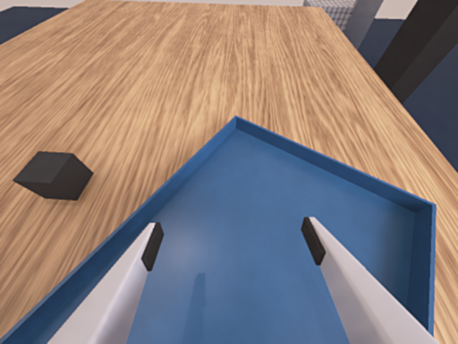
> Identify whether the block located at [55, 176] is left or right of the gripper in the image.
left
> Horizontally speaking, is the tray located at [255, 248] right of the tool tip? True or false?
true
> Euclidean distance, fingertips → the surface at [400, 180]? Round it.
~0.21 m
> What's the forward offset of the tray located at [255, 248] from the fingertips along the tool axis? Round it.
~0.03 m
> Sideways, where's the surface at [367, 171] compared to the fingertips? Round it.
0.15 m to the right
